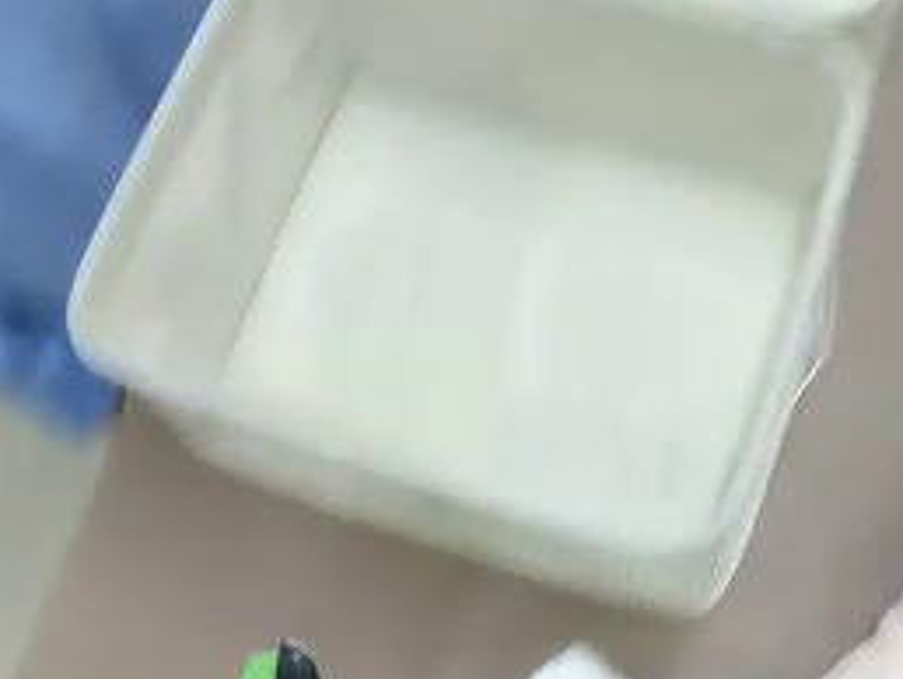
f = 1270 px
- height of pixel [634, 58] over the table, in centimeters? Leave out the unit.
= 8.9
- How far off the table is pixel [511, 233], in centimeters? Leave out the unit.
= 0.0
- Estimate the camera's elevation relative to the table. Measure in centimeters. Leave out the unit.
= 57.8
